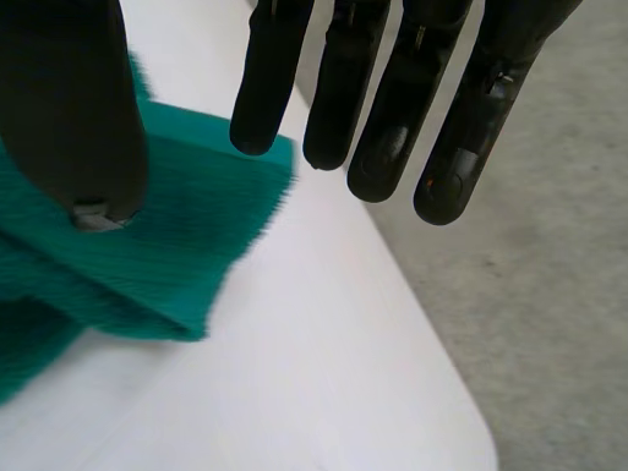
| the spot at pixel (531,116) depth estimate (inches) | 22.5 |
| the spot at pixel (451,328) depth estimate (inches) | 26.5 |
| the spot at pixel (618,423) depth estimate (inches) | 24.6 |
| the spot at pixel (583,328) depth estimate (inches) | 24.0 |
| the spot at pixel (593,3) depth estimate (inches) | 20.6 |
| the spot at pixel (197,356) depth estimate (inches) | 11.3 |
